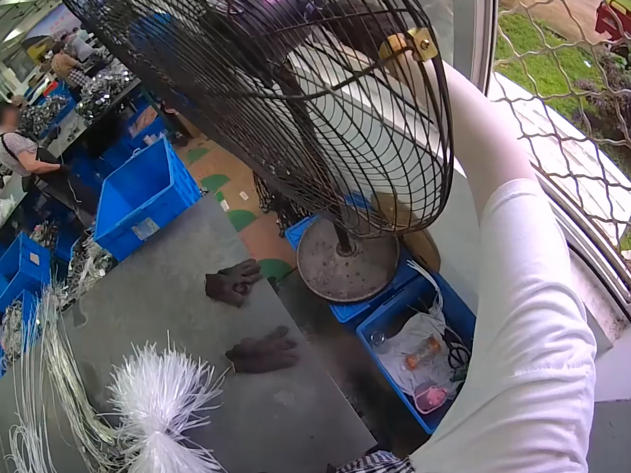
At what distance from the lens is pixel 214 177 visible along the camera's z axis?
213.6cm

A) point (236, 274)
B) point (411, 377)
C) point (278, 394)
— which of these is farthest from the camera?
point (411, 377)

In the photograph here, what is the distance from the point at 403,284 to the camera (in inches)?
47.39

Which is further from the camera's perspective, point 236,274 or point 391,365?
point 391,365

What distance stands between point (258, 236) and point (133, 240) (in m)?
0.872

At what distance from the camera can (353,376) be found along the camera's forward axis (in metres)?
1.299

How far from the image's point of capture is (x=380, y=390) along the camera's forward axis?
47.28 inches

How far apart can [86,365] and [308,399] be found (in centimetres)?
81.4

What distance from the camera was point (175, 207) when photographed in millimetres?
1037

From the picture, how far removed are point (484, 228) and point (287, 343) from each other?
61.8cm

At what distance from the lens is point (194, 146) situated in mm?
2452

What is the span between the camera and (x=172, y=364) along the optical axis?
729 millimetres

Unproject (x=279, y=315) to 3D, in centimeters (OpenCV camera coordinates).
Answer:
(-9.3, 21.0, 79.9)

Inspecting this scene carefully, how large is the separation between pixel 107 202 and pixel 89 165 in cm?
168.4

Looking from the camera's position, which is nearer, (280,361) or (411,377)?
(280,361)

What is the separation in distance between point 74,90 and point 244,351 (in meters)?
3.680

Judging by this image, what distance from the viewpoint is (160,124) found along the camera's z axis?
2336 millimetres

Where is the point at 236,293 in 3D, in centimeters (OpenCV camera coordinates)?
(-21.6, 15.9, 82.1)

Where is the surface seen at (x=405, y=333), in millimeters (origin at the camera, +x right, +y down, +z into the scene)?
(414, 434, 1298)

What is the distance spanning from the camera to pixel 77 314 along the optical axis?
0.902 meters

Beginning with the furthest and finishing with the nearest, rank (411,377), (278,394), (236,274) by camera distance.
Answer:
(411,377), (236,274), (278,394)

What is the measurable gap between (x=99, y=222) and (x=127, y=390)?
0.714 meters
